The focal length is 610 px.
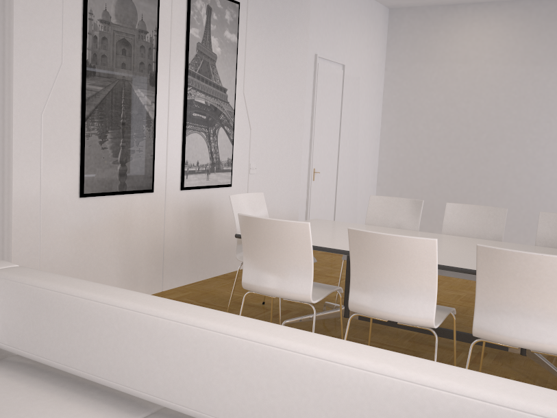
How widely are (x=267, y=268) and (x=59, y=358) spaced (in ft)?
5.75

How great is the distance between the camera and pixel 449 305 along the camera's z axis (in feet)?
17.6

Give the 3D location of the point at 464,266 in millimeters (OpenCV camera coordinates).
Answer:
(1036, 318, 3406)

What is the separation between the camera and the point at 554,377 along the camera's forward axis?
378 centimetres

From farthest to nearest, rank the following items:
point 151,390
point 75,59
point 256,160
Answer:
point 256,160 > point 75,59 > point 151,390

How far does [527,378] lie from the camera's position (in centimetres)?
374

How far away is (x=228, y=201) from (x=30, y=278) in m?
3.97

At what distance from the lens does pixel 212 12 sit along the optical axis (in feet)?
17.9

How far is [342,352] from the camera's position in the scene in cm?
150

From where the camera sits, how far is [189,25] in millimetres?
5206

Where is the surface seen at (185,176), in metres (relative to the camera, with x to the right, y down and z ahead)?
(-0.83, -0.29, 5.36)

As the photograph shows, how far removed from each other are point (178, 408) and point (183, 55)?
402 centimetres

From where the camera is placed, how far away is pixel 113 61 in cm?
449

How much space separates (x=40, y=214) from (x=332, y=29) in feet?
16.8

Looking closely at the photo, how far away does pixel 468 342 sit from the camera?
13.0 ft

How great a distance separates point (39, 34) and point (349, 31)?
17.5 feet

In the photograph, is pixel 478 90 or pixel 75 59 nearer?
pixel 75 59

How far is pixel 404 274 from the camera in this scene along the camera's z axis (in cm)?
312

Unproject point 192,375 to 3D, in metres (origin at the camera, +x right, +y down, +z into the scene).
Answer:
(-0.23, 0.46, 1.66)

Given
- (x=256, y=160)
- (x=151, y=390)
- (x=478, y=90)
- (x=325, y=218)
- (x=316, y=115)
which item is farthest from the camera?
(x=478, y=90)

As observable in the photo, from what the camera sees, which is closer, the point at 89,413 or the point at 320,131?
the point at 89,413

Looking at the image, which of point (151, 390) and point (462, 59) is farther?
point (462, 59)

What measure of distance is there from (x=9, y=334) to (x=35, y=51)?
2465 millimetres
